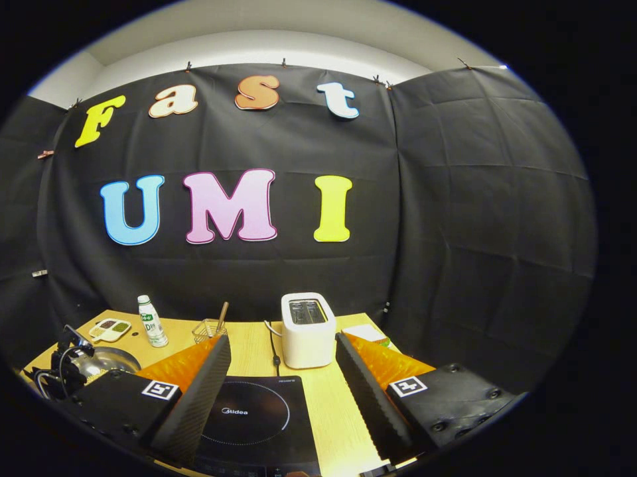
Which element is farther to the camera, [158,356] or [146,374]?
[158,356]

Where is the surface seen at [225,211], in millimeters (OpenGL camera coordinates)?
(-356, 124, -760)

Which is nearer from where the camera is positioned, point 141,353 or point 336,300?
point 141,353

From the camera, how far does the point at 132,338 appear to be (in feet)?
1.42

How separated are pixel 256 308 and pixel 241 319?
3.63 inches

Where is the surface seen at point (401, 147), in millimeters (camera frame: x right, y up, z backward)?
(450, 530, -957)

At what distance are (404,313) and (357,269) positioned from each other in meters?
0.36

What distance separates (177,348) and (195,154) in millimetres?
828

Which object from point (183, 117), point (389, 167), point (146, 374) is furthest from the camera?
point (389, 167)

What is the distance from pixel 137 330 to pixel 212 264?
0.45m

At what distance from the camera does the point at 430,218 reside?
857 millimetres

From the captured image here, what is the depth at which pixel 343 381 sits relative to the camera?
406 millimetres

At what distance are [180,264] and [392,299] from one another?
1009 mm

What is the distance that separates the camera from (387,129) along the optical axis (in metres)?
0.95

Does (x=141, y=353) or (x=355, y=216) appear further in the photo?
(x=355, y=216)

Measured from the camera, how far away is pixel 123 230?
0.61 meters

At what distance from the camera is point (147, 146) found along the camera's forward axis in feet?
1.98

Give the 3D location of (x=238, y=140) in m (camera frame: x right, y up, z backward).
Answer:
(-0.308, 0.465, -0.742)

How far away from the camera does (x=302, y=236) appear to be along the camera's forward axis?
33.98 inches

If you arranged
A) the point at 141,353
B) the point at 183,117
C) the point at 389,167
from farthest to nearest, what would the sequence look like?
1. the point at 389,167
2. the point at 183,117
3. the point at 141,353

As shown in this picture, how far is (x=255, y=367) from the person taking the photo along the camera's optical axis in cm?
45.8

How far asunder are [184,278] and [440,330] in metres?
1.14

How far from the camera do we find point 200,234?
0.74m
